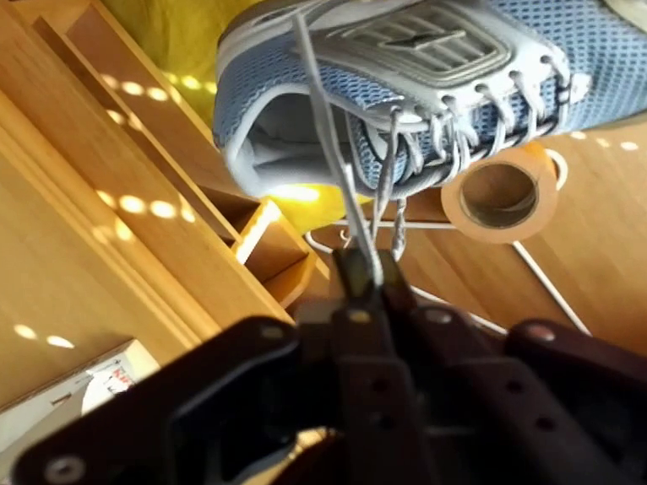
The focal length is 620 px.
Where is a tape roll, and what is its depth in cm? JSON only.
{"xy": [498, 200], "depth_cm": 71.1}
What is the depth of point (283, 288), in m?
0.639
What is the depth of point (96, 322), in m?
0.415
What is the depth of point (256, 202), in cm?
63.3
